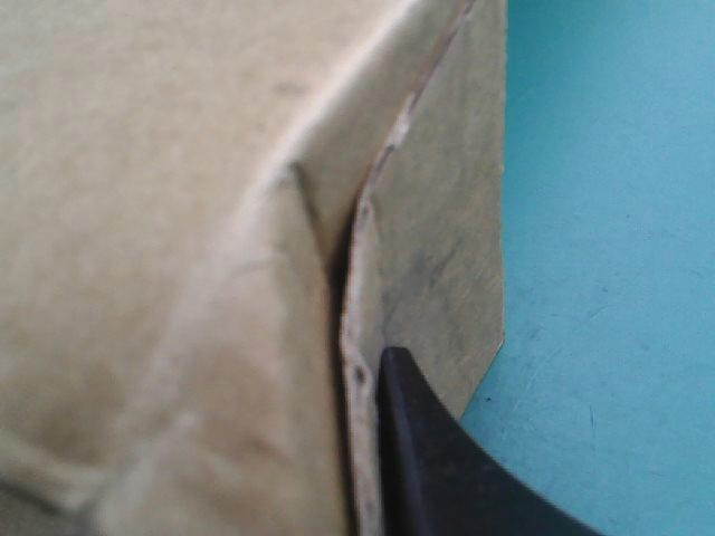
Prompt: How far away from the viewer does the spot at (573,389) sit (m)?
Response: Close to 0.221 m.

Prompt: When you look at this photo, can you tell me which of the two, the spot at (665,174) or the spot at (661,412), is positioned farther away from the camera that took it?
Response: The spot at (665,174) is further.

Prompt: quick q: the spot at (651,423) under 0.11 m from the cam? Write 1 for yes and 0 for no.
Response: 0

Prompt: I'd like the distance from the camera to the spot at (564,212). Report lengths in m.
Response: 0.258 m or so.

